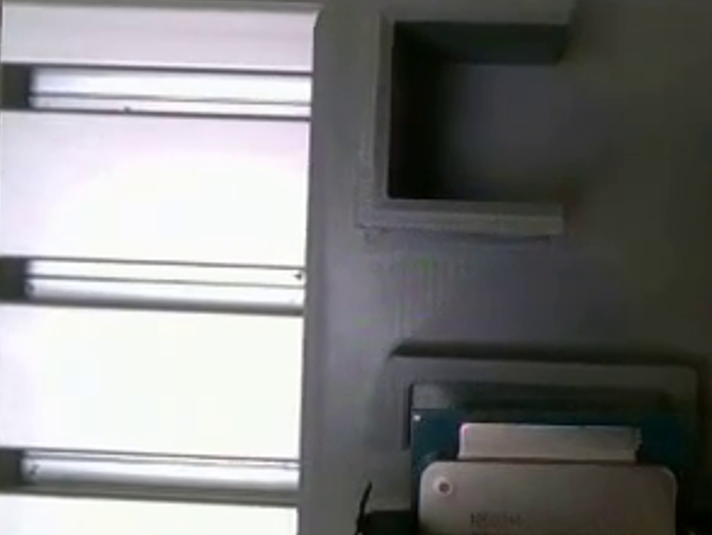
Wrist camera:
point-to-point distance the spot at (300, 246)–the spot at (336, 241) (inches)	0.5
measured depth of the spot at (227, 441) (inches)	8.0
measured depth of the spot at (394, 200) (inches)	5.9
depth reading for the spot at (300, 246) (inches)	7.8
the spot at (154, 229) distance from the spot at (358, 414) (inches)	2.2
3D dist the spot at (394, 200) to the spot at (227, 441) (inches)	3.0
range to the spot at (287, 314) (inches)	7.9
